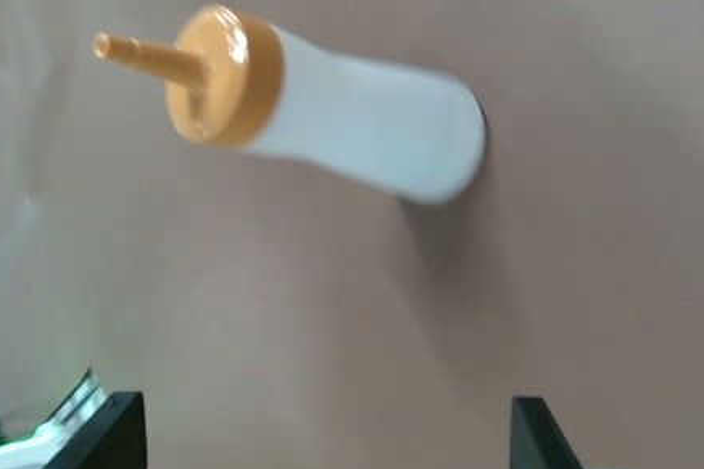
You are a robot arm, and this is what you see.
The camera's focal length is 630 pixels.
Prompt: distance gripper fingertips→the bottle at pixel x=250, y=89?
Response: 11.7 cm

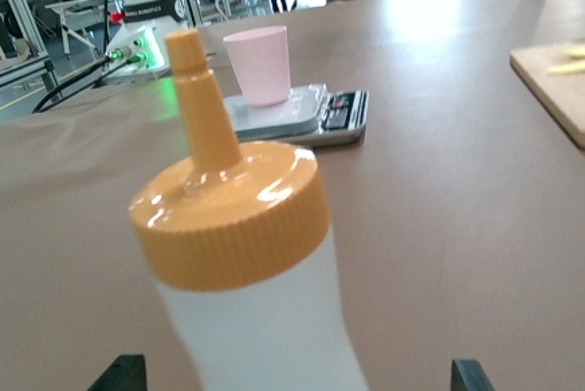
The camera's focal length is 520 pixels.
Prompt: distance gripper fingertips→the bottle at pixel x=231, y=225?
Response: 6.8 cm

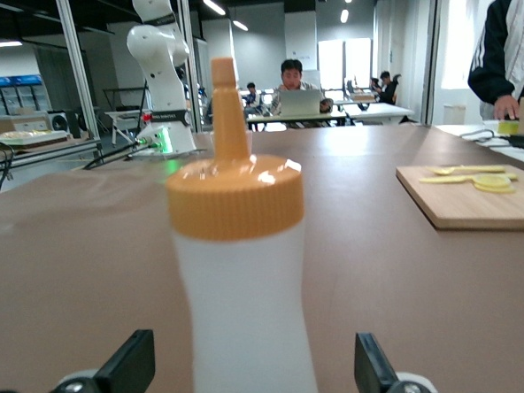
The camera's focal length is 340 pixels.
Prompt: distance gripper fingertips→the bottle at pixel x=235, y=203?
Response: 8.1 cm

